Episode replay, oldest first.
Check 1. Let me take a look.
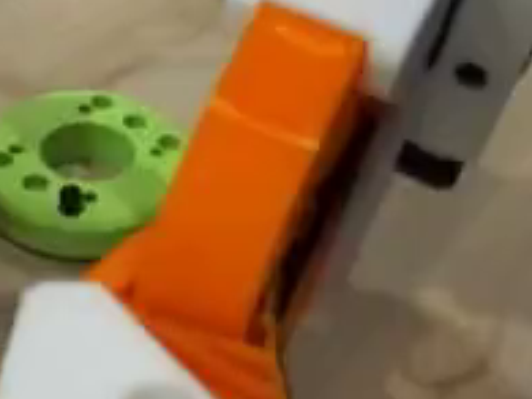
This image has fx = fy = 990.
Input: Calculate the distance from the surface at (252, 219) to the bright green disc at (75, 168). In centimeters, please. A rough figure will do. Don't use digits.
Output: thirty centimetres
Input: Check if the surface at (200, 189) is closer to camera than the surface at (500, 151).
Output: yes
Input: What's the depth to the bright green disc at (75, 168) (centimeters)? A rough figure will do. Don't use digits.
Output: forty-two centimetres
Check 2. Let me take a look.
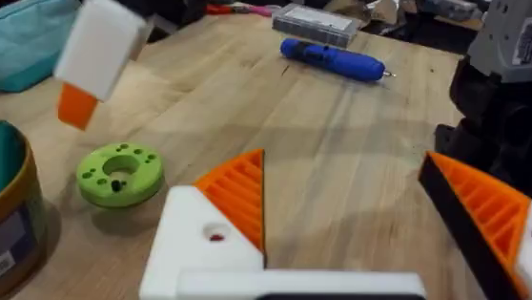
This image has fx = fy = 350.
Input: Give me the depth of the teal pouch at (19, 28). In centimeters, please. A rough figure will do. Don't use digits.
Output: fifty centimetres
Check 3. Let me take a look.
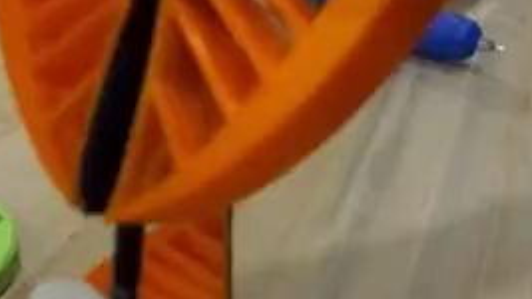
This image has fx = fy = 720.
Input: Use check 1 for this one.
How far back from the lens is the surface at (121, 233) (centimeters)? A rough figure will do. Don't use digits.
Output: thirty-eight centimetres
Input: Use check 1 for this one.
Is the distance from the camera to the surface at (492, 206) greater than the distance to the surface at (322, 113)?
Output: yes
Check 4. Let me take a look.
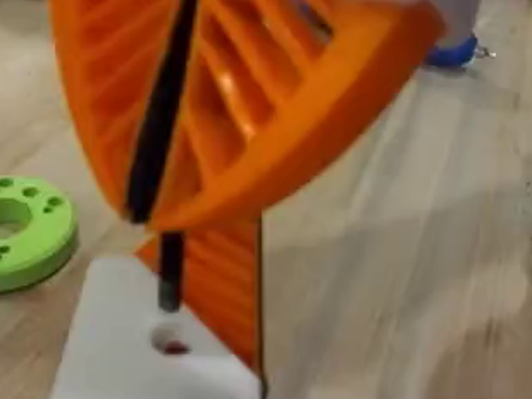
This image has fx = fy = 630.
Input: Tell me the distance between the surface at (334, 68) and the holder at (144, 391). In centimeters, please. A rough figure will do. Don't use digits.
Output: seven centimetres
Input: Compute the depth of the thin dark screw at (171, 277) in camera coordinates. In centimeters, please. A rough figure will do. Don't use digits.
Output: fifteen centimetres
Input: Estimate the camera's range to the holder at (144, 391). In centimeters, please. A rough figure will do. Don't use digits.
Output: eleven centimetres
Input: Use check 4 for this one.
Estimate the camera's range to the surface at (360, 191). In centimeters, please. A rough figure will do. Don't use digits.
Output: forty-seven centimetres
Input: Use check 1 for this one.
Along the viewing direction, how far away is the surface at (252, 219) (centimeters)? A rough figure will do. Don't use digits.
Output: fourteen centimetres
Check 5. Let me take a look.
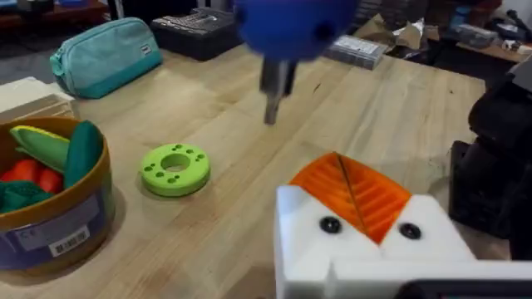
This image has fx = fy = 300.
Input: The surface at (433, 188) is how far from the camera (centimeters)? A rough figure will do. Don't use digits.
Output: forty-three centimetres
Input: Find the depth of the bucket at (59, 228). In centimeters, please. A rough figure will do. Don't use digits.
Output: twenty-five centimetres
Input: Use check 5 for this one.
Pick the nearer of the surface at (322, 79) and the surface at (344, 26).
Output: the surface at (344, 26)
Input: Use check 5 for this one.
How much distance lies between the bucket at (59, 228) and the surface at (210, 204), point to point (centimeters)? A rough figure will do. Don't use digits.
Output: sixteen centimetres
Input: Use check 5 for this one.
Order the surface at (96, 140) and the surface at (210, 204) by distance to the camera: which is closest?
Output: the surface at (96, 140)
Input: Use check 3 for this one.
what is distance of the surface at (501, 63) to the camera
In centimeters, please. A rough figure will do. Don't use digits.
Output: sixty-nine centimetres
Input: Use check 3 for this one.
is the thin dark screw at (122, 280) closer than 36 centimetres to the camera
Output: yes
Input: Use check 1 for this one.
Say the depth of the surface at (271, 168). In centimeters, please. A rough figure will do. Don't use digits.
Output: fourteen centimetres
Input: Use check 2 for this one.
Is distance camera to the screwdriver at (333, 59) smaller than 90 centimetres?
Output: yes
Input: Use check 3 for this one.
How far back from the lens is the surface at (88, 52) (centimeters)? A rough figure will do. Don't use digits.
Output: fourteen centimetres
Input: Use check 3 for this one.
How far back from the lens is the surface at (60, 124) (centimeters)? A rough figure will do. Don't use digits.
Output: fourteen centimetres
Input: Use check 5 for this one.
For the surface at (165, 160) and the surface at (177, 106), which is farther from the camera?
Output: the surface at (177, 106)
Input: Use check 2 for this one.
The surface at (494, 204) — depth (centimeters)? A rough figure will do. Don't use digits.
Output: sixteen centimetres
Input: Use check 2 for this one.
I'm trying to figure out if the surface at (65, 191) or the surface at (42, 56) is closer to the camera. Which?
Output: the surface at (65, 191)
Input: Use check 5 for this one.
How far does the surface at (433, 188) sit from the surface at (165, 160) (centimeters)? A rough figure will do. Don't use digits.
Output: thirty-eight centimetres
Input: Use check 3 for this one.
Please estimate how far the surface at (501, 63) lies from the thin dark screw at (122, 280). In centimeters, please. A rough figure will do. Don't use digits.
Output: sixty centimetres
